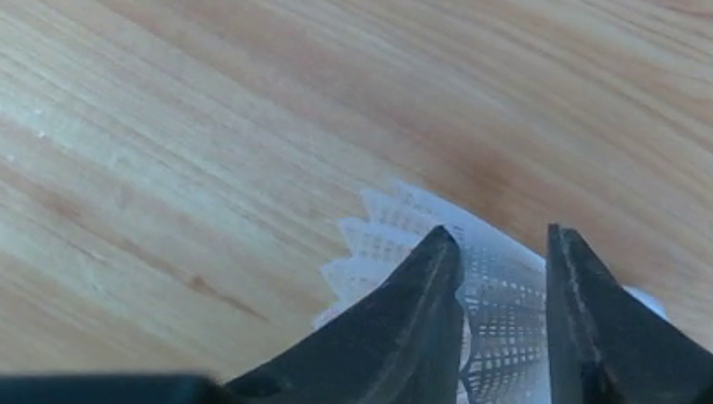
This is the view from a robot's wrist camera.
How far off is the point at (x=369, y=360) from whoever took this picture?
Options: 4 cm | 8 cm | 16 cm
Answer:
8 cm
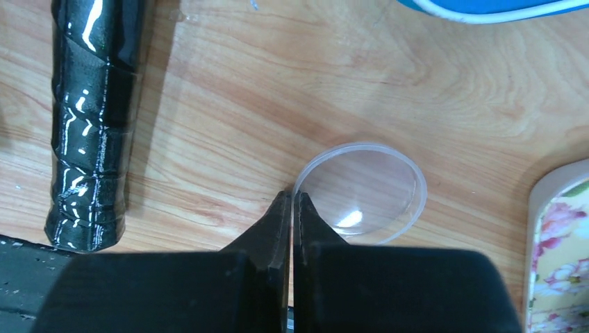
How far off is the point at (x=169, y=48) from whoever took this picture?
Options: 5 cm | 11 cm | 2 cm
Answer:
11 cm
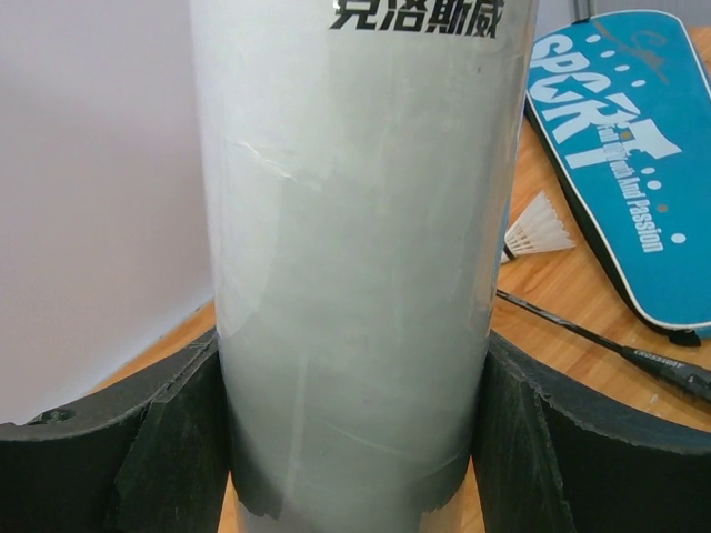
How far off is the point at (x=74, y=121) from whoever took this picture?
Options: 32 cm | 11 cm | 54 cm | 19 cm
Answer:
54 cm
